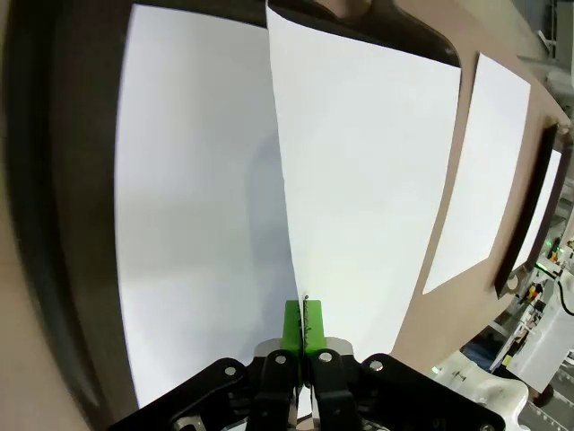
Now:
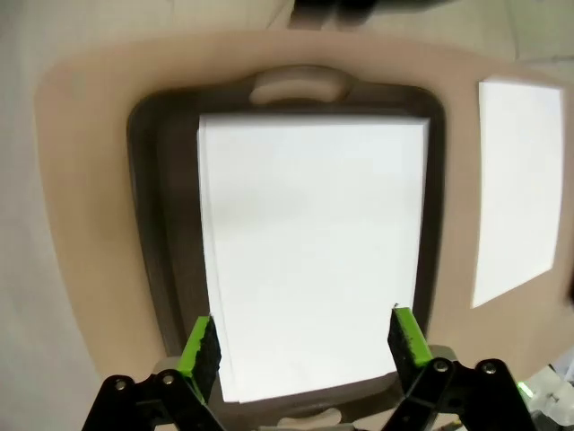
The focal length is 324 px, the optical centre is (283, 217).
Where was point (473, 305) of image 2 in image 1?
[422, 293]
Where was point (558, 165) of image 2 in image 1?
[514, 156]
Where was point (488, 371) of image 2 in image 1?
on the gripper
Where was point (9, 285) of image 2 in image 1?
out of view
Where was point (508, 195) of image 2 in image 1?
[475, 178]
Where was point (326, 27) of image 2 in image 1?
out of view
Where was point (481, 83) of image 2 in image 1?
[480, 55]
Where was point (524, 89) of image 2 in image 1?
[507, 74]
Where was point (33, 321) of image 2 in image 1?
out of view
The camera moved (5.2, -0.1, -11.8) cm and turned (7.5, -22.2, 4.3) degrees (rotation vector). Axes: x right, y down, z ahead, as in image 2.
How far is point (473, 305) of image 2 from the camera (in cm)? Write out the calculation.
Match in image 1: (422, 293)
Lens distortion: too large to triangulate
Depth: about 39.2 cm
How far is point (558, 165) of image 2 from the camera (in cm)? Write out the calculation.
Match in image 1: (514, 156)
Lens distortion: too large to triangulate
Depth: about 37.4 cm
